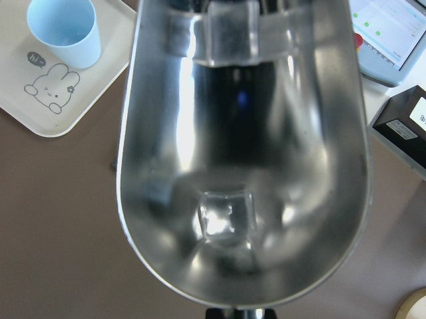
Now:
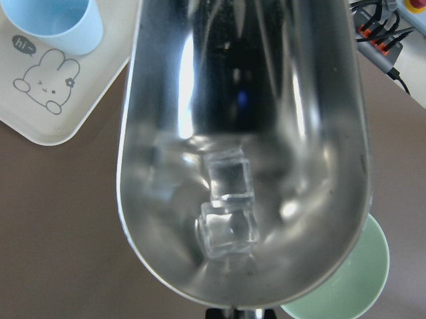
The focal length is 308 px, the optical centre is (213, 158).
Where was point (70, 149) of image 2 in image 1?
[65, 141]
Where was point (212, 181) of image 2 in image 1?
hidden
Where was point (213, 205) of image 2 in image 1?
hidden
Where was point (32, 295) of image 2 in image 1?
out of view
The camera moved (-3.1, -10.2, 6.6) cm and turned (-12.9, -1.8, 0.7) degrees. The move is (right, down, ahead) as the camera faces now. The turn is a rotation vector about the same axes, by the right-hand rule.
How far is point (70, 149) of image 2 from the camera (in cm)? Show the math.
Match in image 1: (65, 141)
Lens distortion: small
Without the rotation = (65, 141) rotated by (12.9, 1.8, -0.7) degrees = (71, 72)
Disparity in y = 72 - 149 = -77 px
Pixels from centre = 72 - 158 = -86 px
Depth = (focal length * move down - pixels from centre * move ahead) / disparity = (308 * (-10.2) - (-86) * 6.6) / (-77) = (-3141.6 - (-567.6)) / (-77) = -2574 / (-77) = 33.4 cm
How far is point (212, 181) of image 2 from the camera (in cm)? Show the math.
Match in image 1: hidden, so can't triangulate
Estimated depth: about 20.1 cm
